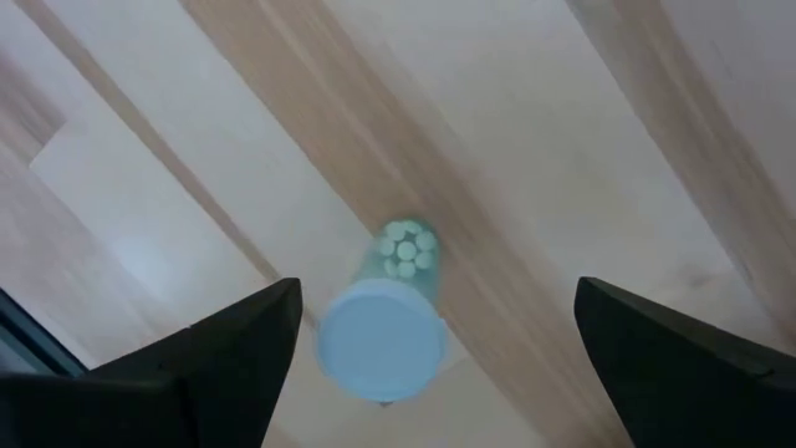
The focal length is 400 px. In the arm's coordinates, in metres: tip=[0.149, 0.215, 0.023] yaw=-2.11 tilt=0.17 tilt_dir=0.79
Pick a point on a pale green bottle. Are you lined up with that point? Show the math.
Pale green bottle: pixel (387, 325)
Spot straight below the gripper: (440, 293)
Gap right in the image ≈ -0.008 m
Gap up in the image ≈ 0.008 m (measured in the arm's xy plane; from this camera angle, the point appears below the landing spot)
Image right, in the arm's axes = (cos(yaw), sin(yaw)) = (cos(-2.11), sin(-2.11)) = (-0.513, -0.858)
Image up, in the arm's axes = (-sin(yaw), cos(yaw)) = (0.858, -0.513)
Move = gap right * image right + gap up * image up = -0.008 * (-0.513, -0.858) + 0.008 * (0.858, -0.513) = (0.011, 0.003) m
Goal = tip + move = (0.149, 0.215) + (0.011, 0.003) = (0.160, 0.218) m
Distance to move = sqrt(0.011^2 + 0.003^2) = 0.011 m
Lined up (within 0.02 m)? 0.011 < 0.02, so yes
